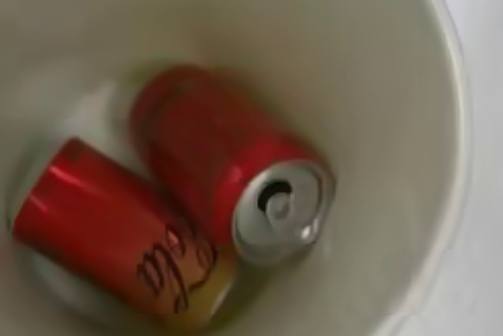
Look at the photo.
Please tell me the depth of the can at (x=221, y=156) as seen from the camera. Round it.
Around 38 centimeters.
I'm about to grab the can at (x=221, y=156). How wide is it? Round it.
That'd be about 6 centimeters.
